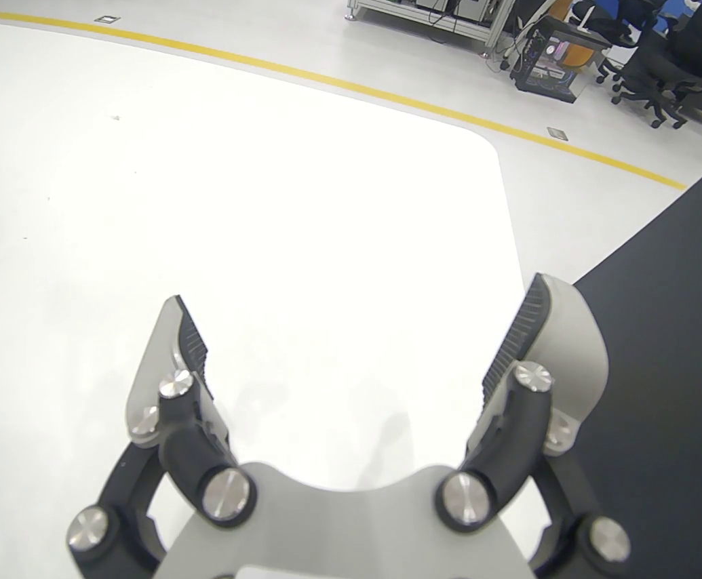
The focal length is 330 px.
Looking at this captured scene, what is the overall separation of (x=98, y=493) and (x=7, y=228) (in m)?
0.241

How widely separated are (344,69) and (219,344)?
2.305 metres

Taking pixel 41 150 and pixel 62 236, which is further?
pixel 41 150

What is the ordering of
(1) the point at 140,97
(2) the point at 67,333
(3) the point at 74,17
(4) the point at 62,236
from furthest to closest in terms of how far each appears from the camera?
(3) the point at 74,17, (1) the point at 140,97, (4) the point at 62,236, (2) the point at 67,333

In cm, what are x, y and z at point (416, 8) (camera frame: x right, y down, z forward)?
(53.3, -224.4, 241.4)

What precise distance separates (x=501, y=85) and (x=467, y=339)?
108.97 inches

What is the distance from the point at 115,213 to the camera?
0.915 ft

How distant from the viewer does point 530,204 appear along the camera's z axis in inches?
63.15

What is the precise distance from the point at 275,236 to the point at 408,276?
13.0 centimetres

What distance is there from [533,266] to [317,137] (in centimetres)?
127.9

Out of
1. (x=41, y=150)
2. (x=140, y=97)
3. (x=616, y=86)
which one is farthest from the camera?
(x=616, y=86)

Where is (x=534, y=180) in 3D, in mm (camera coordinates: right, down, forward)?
(990, -587, 1727)

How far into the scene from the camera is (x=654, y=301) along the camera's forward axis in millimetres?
469

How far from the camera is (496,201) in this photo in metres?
0.398

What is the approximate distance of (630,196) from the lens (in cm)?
185.1

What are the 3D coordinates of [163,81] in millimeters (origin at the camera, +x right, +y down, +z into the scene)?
(-255, -285, 404)

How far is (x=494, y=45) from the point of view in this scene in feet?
8.297

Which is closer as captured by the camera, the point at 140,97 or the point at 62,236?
the point at 62,236

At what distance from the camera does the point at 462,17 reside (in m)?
2.450

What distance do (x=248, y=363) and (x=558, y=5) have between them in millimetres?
3348

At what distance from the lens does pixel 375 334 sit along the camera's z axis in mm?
267

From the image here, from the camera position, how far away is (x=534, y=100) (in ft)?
7.545

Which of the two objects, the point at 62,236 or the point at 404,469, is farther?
the point at 62,236
